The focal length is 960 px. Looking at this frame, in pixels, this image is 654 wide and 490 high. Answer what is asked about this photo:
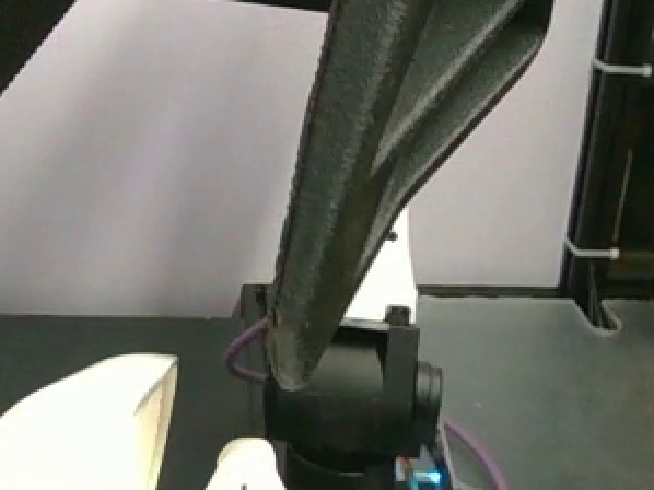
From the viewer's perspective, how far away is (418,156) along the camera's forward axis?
0.131 metres

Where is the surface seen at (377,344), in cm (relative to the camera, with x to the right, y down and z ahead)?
(2.3, 4.7, 47.3)

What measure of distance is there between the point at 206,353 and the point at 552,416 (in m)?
0.255

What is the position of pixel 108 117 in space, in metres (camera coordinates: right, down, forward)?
(-0.179, -0.104, 0.758)

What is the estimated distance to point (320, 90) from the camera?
0.100 meters

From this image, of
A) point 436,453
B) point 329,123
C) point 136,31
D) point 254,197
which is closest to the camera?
point 329,123

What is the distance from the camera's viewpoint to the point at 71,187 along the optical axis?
2.548ft

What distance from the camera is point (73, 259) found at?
31.62 inches

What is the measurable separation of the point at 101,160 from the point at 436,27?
675mm

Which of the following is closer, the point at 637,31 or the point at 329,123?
the point at 329,123

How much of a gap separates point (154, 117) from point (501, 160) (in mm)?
294

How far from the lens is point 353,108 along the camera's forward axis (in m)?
0.100

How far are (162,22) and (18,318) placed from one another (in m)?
0.267

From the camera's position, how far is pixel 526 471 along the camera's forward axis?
0.634 metres

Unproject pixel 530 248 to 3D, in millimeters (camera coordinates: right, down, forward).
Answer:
(175, 1, 855)

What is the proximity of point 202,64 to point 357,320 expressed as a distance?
0.349 metres

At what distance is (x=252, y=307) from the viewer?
0.807m

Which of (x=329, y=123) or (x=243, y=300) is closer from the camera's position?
(x=329, y=123)

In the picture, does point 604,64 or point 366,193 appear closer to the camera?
point 366,193

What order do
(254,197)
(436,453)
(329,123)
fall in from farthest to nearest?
(254,197) > (436,453) > (329,123)

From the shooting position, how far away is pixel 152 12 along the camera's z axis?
72.8 centimetres

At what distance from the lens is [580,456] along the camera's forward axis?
0.655m

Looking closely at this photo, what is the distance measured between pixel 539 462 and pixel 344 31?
0.584 meters
